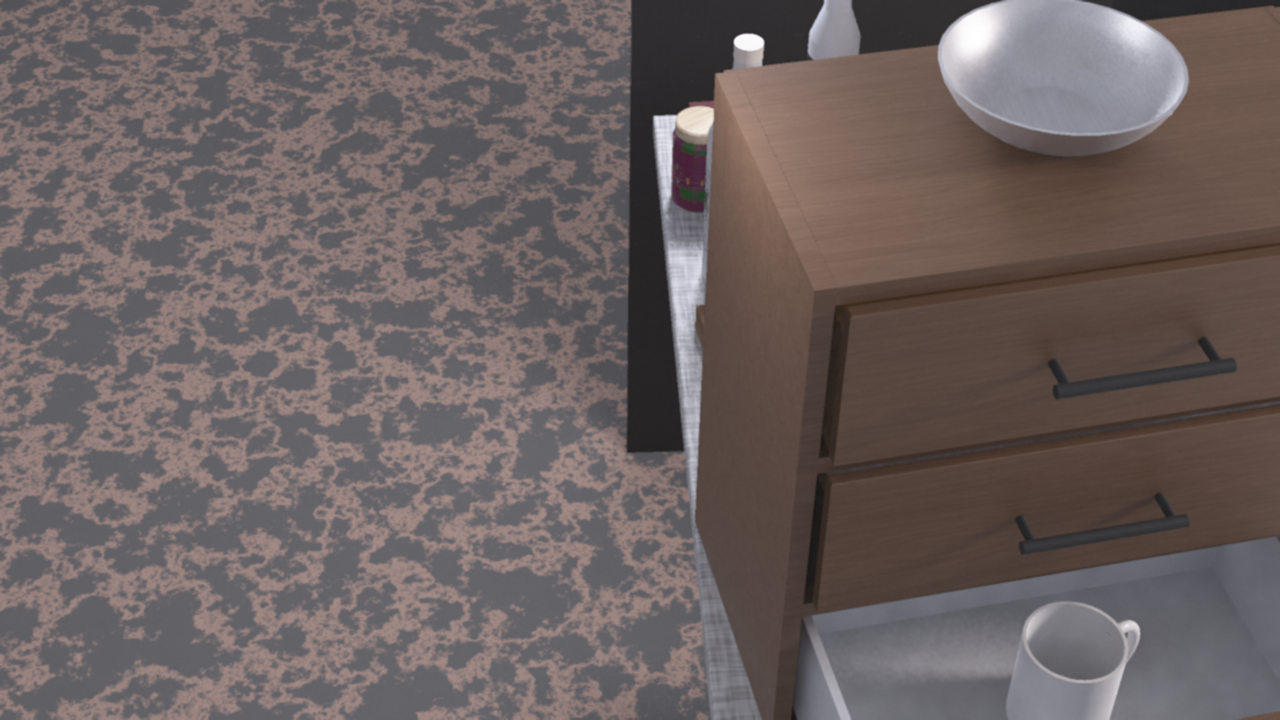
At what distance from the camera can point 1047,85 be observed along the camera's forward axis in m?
1.50

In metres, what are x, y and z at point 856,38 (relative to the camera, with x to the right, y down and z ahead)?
(0.254, -0.377, 2.235)

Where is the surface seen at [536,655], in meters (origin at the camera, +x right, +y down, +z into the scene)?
(-0.158, 0.451, 2.909)

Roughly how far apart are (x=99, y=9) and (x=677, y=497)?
6.402 ft

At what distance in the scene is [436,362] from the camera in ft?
11.15

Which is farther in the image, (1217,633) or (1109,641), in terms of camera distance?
(1217,633)

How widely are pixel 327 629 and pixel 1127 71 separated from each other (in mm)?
1813

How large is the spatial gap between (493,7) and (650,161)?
5.145 feet

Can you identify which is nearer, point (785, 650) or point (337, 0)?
point (785, 650)

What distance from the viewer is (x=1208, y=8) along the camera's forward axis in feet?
6.74

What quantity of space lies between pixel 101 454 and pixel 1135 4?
1.91 m

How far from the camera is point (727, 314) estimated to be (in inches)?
62.50

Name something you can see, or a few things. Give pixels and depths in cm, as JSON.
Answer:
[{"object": "jar", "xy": [690, 157], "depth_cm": 216.1}, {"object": "bowl", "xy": [1061, 75], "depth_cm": 150.1}]

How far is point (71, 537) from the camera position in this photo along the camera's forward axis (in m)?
3.08

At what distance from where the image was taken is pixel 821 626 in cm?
172.2

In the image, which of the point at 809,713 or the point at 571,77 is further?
the point at 571,77

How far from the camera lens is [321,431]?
128.51 inches

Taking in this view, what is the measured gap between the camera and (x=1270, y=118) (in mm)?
1473
